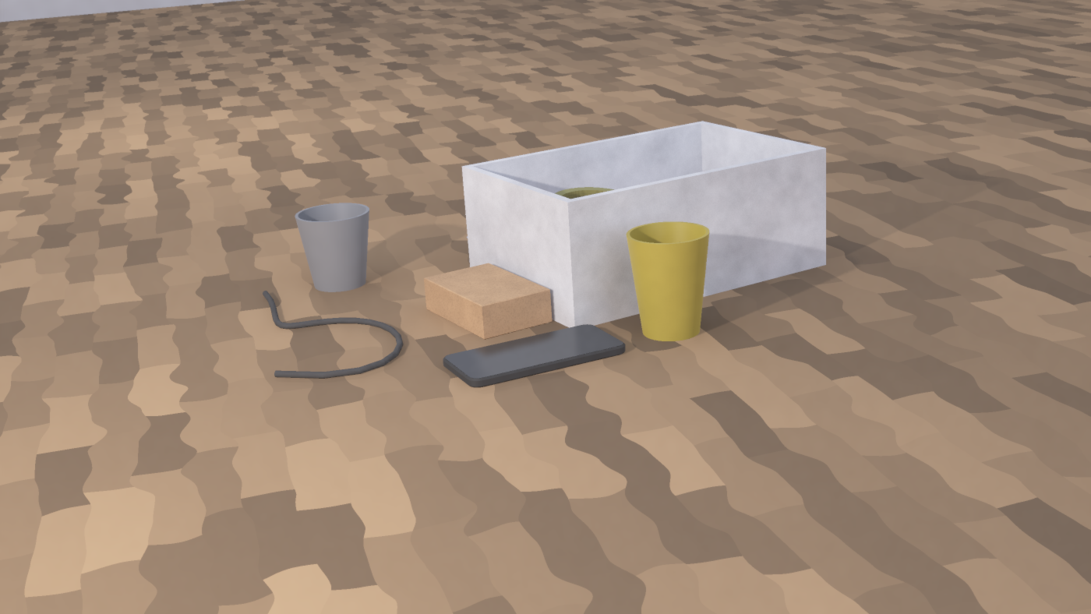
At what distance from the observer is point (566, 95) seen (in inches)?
96.01

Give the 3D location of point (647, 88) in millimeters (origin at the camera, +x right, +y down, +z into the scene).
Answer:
(179, -382, 2456)

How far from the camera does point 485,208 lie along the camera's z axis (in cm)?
137.9

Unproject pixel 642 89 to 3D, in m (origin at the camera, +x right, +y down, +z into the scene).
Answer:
(0.169, -0.380, 2.451)

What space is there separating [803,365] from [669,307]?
130 millimetres

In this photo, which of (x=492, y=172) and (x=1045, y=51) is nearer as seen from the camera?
(x=492, y=172)

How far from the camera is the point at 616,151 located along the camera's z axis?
1.487 meters

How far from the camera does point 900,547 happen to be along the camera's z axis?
33.98 inches

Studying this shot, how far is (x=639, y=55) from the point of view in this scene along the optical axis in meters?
2.820

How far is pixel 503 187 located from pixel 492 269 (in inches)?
3.23

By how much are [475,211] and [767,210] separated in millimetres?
287

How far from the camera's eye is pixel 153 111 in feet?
8.357

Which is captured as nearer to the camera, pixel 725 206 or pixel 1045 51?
pixel 725 206

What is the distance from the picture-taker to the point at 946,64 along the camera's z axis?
250.4 cm

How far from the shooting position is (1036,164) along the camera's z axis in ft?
5.781

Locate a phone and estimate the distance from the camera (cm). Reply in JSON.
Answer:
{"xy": [532, 355], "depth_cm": 119.9}

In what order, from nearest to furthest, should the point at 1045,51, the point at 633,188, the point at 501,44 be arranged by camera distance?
the point at 633,188 → the point at 1045,51 → the point at 501,44

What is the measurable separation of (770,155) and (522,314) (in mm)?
341
